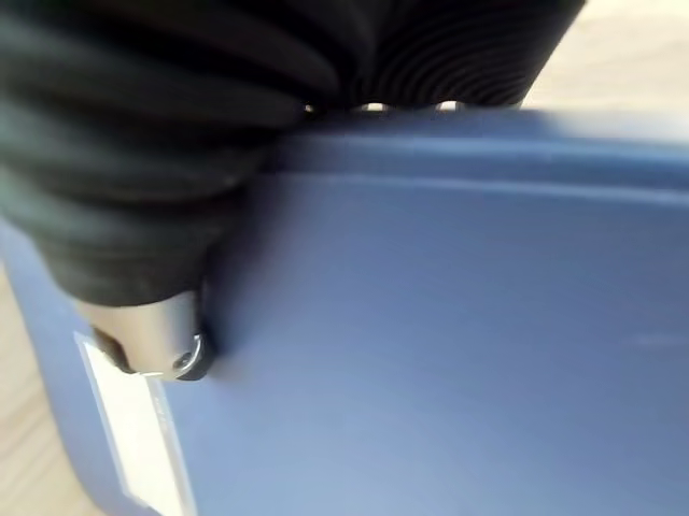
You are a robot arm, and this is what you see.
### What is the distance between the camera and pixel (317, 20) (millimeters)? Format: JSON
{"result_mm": 62}

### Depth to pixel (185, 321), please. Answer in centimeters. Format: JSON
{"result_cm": 10.5}

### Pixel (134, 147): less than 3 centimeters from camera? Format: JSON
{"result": false}

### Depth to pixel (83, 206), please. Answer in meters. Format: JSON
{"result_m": 0.070}

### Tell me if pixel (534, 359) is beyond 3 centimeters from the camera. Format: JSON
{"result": true}

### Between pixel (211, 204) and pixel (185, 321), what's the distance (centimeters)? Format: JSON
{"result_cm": 4.2}

